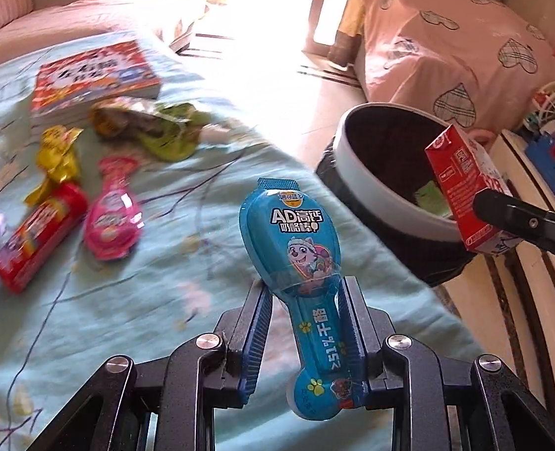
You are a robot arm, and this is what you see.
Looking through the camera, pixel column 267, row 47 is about 1962 mm away.
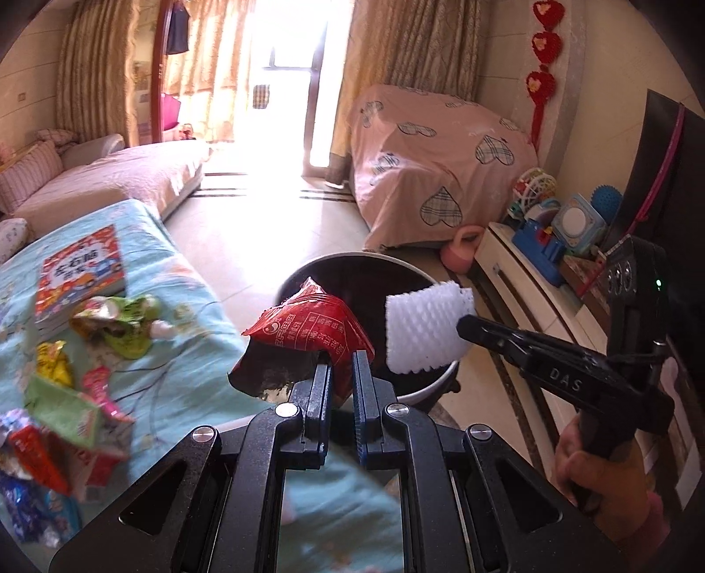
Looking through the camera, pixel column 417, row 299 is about 189 mm away.
